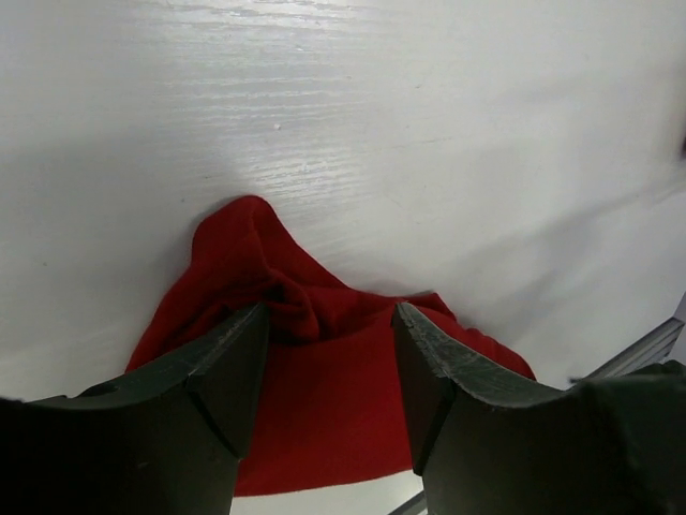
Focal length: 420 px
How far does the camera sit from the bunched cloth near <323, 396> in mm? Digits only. 174
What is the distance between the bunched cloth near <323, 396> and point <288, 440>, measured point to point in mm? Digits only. 22
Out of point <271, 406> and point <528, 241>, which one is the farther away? point <528, 241>
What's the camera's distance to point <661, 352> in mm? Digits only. 656
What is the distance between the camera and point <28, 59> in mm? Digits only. 107
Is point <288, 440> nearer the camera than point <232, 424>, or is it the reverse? point <232, 424>
